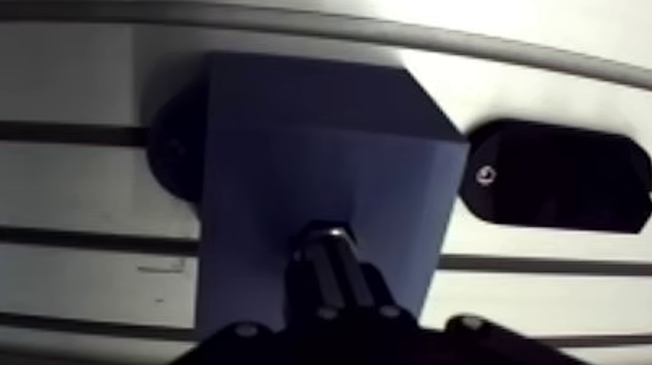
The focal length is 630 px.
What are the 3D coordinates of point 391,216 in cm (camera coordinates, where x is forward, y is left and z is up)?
(18.3, -1.9, -1.0)

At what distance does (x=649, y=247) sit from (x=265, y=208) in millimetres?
231

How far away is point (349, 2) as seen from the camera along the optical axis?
22.2cm

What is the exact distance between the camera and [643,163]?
0.852 ft

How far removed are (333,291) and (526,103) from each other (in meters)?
0.14

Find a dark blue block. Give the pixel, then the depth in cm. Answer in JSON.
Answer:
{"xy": [323, 174], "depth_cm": 17.4}

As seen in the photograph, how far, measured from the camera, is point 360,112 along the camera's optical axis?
7.25 inches

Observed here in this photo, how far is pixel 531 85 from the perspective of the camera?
24.8cm

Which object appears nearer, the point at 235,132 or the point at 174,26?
the point at 235,132

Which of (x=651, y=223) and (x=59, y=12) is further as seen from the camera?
(x=651, y=223)

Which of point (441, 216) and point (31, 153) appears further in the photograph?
point (31, 153)

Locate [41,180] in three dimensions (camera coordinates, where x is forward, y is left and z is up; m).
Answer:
(0.236, 0.116, 0.001)

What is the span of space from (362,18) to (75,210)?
0.14 meters

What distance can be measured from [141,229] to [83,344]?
76mm

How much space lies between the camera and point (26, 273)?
0.839 ft

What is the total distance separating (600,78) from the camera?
25.6 centimetres

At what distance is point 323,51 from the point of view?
0.23 metres

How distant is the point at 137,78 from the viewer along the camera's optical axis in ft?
0.73

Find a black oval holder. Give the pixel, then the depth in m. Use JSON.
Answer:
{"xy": [561, 176], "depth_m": 0.236}
